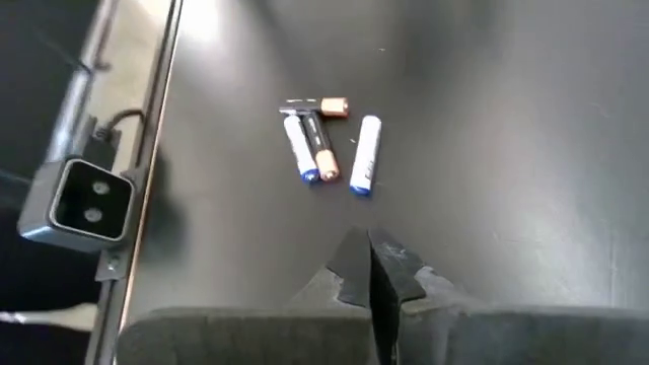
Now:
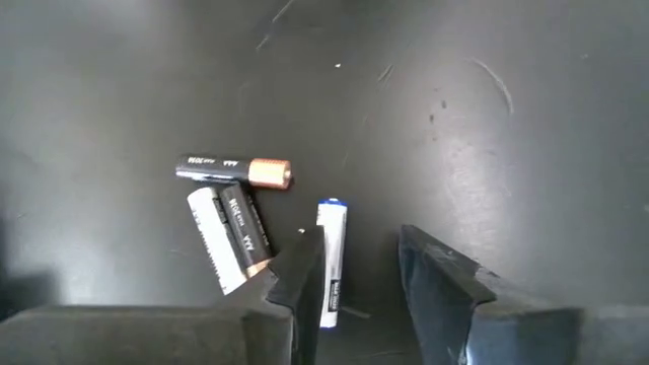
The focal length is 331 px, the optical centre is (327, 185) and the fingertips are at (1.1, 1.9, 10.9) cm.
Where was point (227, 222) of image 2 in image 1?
[306, 133]
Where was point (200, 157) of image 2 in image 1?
[293, 99]
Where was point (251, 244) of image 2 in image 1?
[319, 141]
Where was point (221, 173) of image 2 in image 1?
[305, 108]
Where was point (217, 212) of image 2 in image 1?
[300, 129]
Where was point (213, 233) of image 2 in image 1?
[297, 141]
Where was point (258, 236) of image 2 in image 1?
[324, 139]
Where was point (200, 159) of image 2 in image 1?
[293, 100]
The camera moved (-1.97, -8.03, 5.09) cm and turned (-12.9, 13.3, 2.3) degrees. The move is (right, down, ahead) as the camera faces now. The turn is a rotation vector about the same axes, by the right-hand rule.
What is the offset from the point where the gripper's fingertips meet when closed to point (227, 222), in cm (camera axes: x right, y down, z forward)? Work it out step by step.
In image 1: (306, 133)
Lens distortion: small
Without the rotation = (306, 133) rotated by (12.9, -13.3, -2.3) degrees = (218, 50)
Disparity in y = 50 - 222 = -172 px
Pixels from centre = 50 - 185 = -135 px
Depth = (focal length * move down - pixels from centre * move ahead) / disparity = (331 * (-8.03) - (-135) * 5.09) / (-172) = (-2657.93 - (-687.15)) / (-172) = -1970.78 / (-172) = 11.5 cm
Right of the camera = (x - centre x) * depth / focal length = (227 - 327) * 11.5 / 331 = -3.5 cm
Down from the camera = (y - centre y) * depth / focal length = (222 - 185) * 11.5 / 331 = 1.3 cm
Offset = (right, down, depth) - fingertips = (-3.5, 1.3, 11.5) - (1.1, 1.9, 10.9) = (-4.6, -0.6, 0.6) cm
Between the fingers? maybe
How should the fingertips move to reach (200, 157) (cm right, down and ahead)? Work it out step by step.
In image 1: (293, 99)
Lens distortion: small
Without the rotation = (293, 99) rotated by (12.9, -13.3, -2.3) degrees = (199, 8)
Disparity in y = 8 - 157 = -149 px
Pixels from centre = 8 - 185 = -177 px
Depth = (focal length * move down - pixels from centre * move ahead) / disparity = (331 * (-8.03) - (-177) * 5.09) / (-149) = (-2657.93 - (-900.93)) / (-149) = -1757 / (-149) = 11.8 cm
Right of the camera = (x - centre x) * depth / focal length = (200 - 327) * 11.8 / 331 = -4.5 cm
Down from the camera = (y - centre y) * depth / focal length = (157 - 185) * 11.8 / 331 = -1.0 cm
Offset = (right, down, depth) - fingertips = (-4.5, -1.0, 11.8) - (1.1, 1.9, 10.9) = (-5.6, -2.9, 0.9) cm
Between the fingers? no
